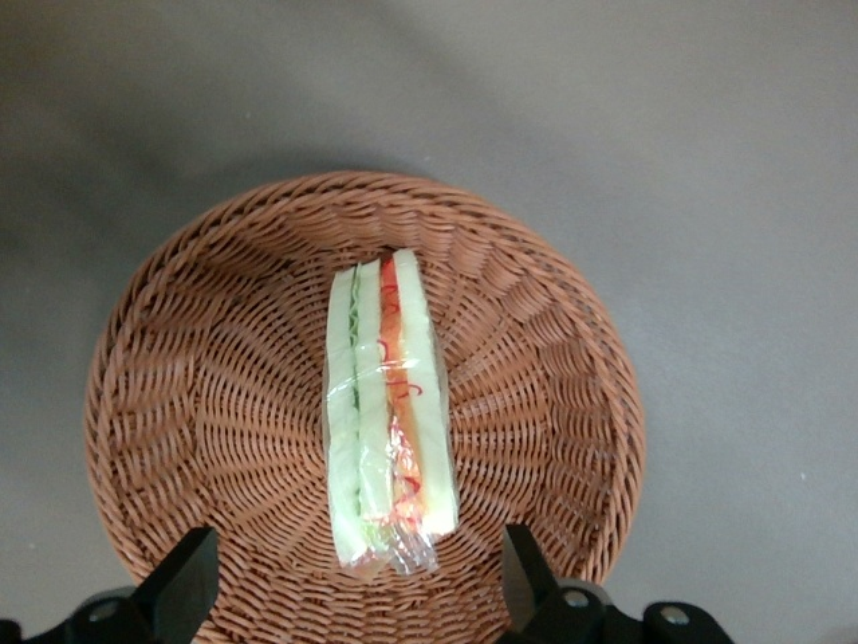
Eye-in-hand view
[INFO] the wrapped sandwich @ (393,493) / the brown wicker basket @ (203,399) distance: 14.7 cm
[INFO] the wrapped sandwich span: 14.0 cm
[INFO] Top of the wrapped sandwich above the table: 11.5 cm
